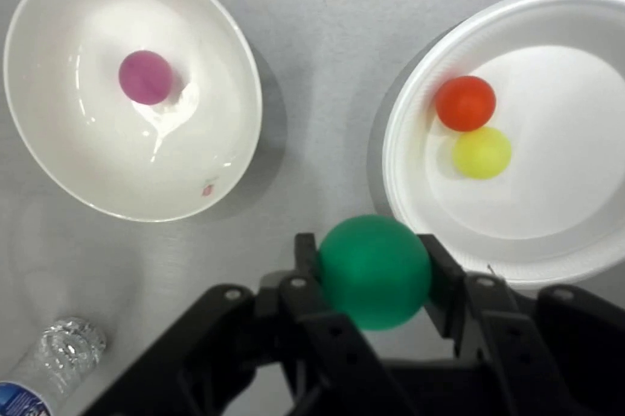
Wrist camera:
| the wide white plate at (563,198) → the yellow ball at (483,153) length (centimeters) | 8.9 |
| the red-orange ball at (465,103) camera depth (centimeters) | 30.4 |
